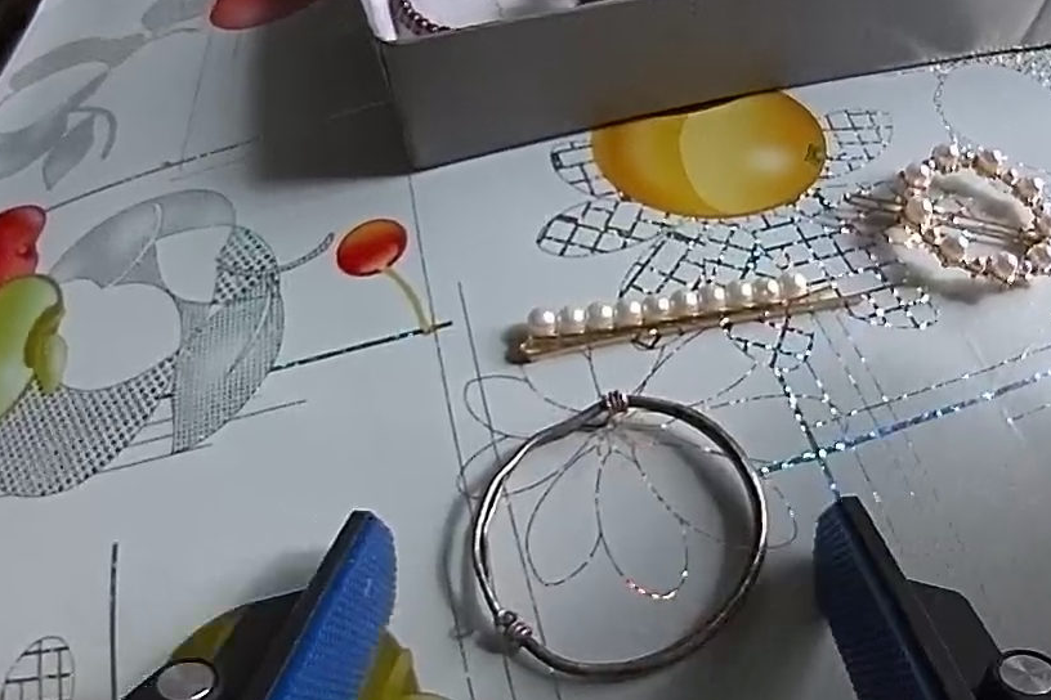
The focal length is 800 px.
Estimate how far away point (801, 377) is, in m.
0.15
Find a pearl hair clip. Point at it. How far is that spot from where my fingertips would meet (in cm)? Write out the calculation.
Where the fingertips would meet: pixel (605, 530), depth ≈ 13.1 cm
Pearl hair clip: pixel (766, 294), depth ≈ 15.5 cm
Ahead = object depth − fingertip depth = 15.5 − 13.1 = 2.4 cm
Right of the fingertips ≈ 3.2 cm
Down from the fingertips ≈ -4.1 cm
Total distance = √(ahead² + right² + down²) = √(2.4² + 3.2² + (-4.1)²) = 5.7 cm
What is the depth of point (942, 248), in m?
0.15
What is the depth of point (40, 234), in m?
0.19
